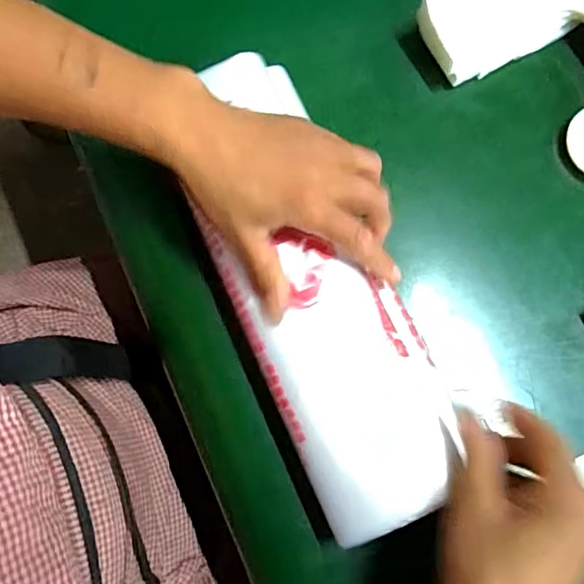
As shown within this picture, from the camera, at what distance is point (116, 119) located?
10.87 inches

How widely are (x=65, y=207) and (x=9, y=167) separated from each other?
0.449 feet

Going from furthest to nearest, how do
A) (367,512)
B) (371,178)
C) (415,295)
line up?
(415,295)
(371,178)
(367,512)

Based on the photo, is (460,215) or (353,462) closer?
(353,462)

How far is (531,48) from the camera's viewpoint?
0.39 m

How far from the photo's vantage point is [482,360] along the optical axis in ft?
1.14

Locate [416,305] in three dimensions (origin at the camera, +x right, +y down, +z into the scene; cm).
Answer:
(8.4, 0.9, 35.8)

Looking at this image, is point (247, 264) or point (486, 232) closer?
point (247, 264)

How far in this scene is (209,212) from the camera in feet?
0.99

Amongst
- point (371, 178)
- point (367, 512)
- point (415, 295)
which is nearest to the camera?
point (367, 512)

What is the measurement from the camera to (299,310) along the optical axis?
1.023ft

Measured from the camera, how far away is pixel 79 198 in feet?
3.77

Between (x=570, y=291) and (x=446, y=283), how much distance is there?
8.2cm

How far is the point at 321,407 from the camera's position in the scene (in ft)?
0.99

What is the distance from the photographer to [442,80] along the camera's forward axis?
0.39m

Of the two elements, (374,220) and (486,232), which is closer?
(374,220)

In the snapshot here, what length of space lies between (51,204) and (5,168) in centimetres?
11.7

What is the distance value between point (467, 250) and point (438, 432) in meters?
0.14

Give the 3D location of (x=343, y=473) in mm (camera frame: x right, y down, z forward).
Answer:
(29, 100, 293)

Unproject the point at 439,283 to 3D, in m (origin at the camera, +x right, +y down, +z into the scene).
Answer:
(0.102, -0.006, 0.367)

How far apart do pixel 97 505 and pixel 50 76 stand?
262 millimetres

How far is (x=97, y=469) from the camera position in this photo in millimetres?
361

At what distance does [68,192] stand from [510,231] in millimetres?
1007
